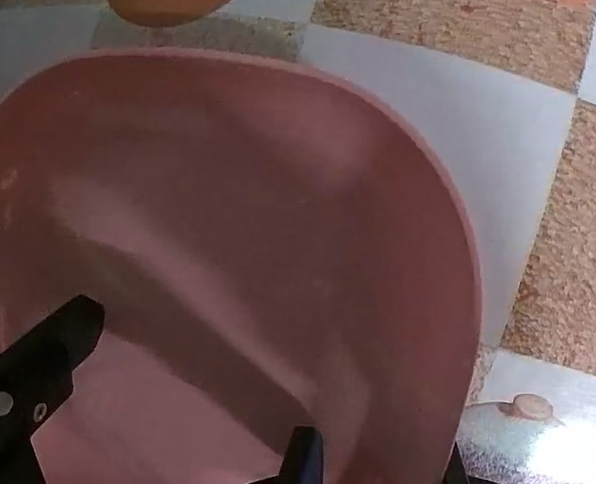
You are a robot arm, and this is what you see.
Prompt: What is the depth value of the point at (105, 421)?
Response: Roughly 142 mm from the viewpoint.

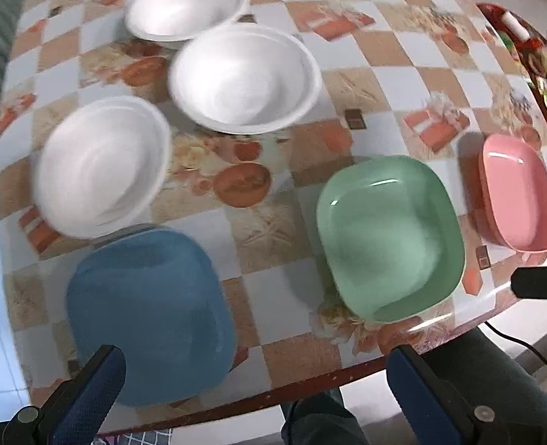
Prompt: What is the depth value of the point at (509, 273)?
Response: Roughly 268 mm from the viewpoint.

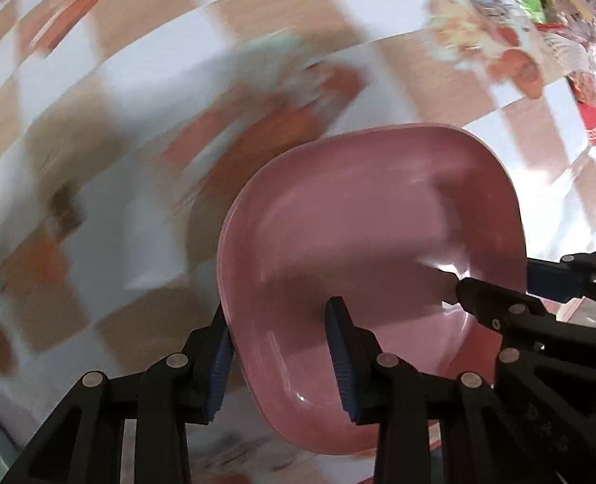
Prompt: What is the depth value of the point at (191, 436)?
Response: Roughly 122 mm from the viewpoint.

